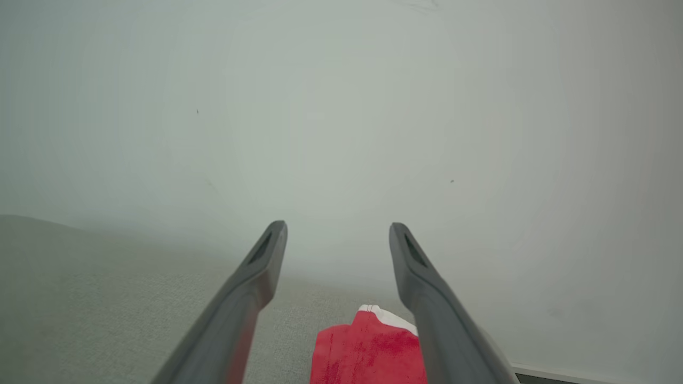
### The point at column 563, row 29 is how far from the camera?
417 millimeters.

### What's the camera's distance to the point at column 511, row 168?
503 millimeters.

### Distance of the point at column 504, row 100 from the lens?
472 millimeters.

### Need to know if the point at column 358, row 61 is further from the camera than the point at column 104, row 317.
Yes.

